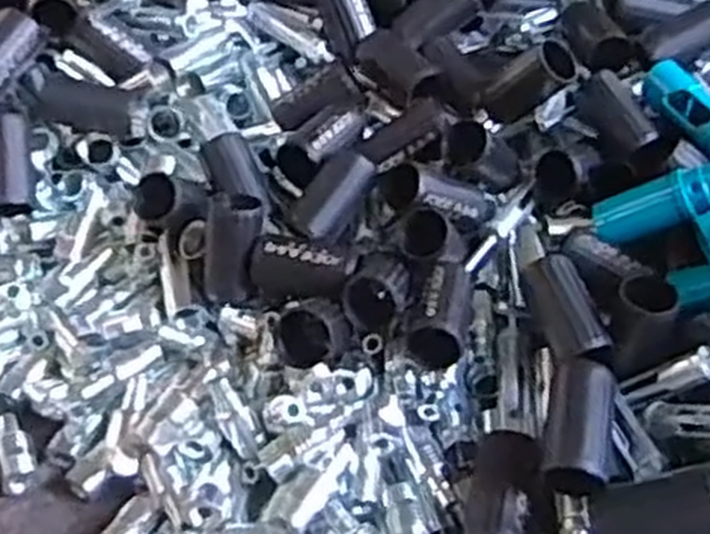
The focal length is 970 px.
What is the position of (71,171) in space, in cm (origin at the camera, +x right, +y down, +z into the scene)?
(-19.7, -6.7, 69.7)

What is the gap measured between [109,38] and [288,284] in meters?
0.246

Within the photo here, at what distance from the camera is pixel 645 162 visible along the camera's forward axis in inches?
23.52

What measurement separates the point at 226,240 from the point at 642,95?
11.66 inches

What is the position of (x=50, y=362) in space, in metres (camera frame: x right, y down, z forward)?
(-0.186, 0.059, 0.612)

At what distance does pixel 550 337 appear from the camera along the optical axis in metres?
0.533

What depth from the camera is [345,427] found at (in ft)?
1.757

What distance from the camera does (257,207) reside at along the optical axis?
59.5cm

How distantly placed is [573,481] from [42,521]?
0.286 m

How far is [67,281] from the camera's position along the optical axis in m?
0.643

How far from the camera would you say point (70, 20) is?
698mm

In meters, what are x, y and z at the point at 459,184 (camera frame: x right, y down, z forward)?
(0.066, -0.052, 0.607)

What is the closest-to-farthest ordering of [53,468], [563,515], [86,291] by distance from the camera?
[563,515] < [53,468] < [86,291]

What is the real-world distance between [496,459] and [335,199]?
0.642ft

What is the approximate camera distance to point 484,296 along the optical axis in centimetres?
58.1

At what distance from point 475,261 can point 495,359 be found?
0.069m

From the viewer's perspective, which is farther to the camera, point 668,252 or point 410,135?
point 410,135

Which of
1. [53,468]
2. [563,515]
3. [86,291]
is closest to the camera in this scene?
[563,515]

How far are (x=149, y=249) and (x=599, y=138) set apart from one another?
0.304m

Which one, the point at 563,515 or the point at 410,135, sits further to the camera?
the point at 410,135

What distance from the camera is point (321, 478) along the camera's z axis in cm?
51.6

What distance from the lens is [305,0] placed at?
744 mm

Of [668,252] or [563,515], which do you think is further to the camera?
[668,252]
